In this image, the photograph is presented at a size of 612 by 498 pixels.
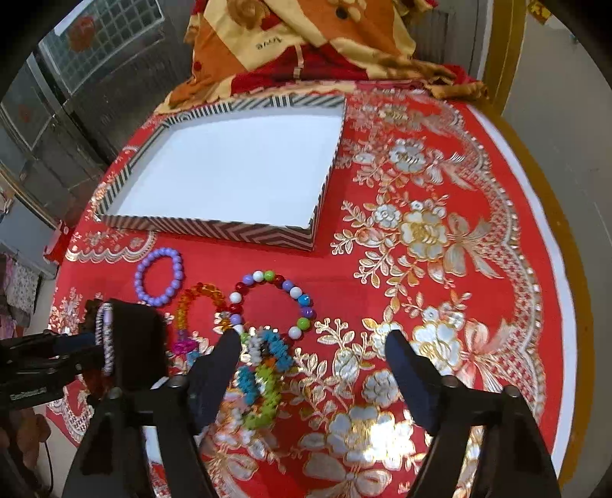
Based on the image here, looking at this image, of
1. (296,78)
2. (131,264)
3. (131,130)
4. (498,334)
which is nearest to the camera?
(498,334)

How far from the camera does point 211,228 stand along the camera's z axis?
0.20m

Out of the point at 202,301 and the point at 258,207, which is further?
the point at 258,207

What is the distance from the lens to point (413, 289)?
17.8 cm

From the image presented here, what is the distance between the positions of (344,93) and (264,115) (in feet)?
0.48

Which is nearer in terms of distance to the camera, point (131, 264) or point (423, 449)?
point (423, 449)

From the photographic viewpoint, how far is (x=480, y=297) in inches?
6.49

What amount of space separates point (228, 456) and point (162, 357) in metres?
0.10

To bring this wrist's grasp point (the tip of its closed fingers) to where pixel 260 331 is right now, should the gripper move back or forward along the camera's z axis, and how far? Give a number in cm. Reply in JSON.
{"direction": "forward", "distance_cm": 4.3}

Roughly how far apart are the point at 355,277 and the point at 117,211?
361 mm

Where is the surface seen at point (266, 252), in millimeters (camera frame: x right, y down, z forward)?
(-37, -17, 208)

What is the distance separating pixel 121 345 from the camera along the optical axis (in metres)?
0.14

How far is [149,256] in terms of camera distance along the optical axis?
0.710ft

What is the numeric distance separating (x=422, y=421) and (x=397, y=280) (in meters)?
0.13

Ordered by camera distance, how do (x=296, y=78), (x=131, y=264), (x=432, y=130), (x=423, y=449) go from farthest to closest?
(x=296, y=78), (x=432, y=130), (x=131, y=264), (x=423, y=449)

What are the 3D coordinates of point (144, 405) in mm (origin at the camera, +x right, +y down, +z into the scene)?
(-56, 45, 56)

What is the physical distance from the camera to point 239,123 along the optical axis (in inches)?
12.04

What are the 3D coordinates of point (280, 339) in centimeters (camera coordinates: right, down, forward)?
(-2.0, 4.9, 16.5)

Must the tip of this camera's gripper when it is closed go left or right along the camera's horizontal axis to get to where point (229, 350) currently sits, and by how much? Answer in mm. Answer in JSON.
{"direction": "left", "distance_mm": 36}

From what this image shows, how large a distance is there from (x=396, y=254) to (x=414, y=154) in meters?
0.14

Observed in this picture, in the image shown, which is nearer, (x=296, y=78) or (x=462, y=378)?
(x=462, y=378)

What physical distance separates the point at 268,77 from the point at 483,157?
1.351 feet

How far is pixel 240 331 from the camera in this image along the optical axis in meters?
0.18

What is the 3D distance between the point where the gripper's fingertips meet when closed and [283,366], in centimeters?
4.7

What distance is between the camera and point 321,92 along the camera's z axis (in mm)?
329

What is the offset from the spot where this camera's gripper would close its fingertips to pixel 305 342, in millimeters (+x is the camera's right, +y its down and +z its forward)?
(-3, 17, 44)

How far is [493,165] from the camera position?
0.22m
